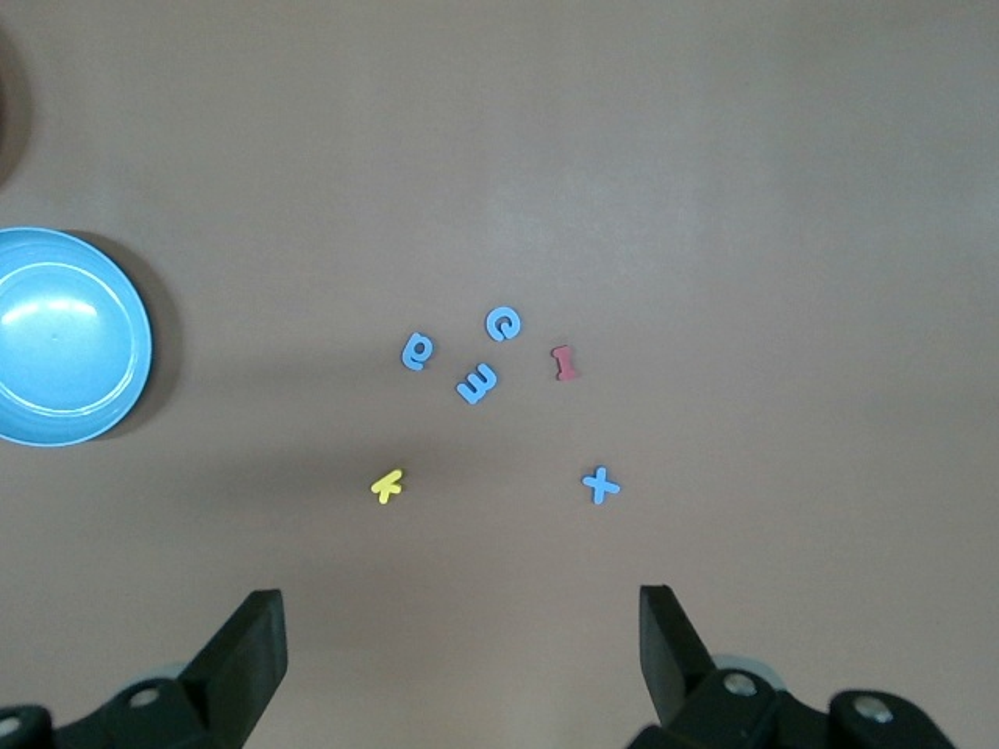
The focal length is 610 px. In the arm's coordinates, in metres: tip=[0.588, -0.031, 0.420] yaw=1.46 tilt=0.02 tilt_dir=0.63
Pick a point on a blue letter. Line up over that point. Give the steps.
Blue letter: at (479, 386)
Going straight down, the gripper lands at: (481, 383)
Gap right in the image ≈ -0.002 m
Gap up in the image ≈ -0.002 m
Image right, in the arm's axes = (cos(yaw), sin(yaw)) = (cos(1.46), sin(1.46)) = (0.111, 0.994)
Image up, in the arm's axes = (-sin(yaw), cos(yaw)) = (-0.994, 0.111)
Move = gap right · image right + gap up · image up = -0.002 · (0.111, 0.994) + (-0.002) · (-0.994, 0.111) = (0.002, -0.002) m
Goal = tip + move = (0.588, -0.031) + (0.002, -0.002) = (0.590, -0.033) m
Distance to move = √(0.002² + (-0.002)²) = 0.003 m
Lined up before the move (within 0.02 m)? 0.003 < 0.02, so yes
